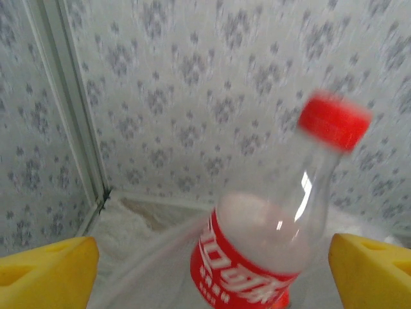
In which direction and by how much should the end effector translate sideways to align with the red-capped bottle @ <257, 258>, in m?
Probably 0.024 m right.
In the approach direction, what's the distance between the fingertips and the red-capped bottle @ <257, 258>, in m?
Around 0.029 m forward.
